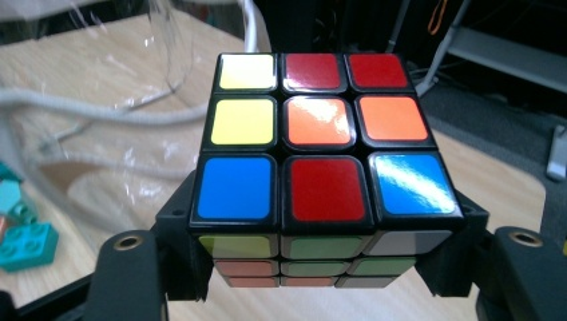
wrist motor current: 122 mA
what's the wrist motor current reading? 122 mA
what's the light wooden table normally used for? it's for putting things on or working at.
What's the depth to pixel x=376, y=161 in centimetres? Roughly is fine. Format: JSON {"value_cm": 7}
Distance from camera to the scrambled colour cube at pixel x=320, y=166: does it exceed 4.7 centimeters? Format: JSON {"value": true}
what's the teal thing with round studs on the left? a toy building brick
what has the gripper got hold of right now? it's holding a scrambled puzzle cube with coloured squares.
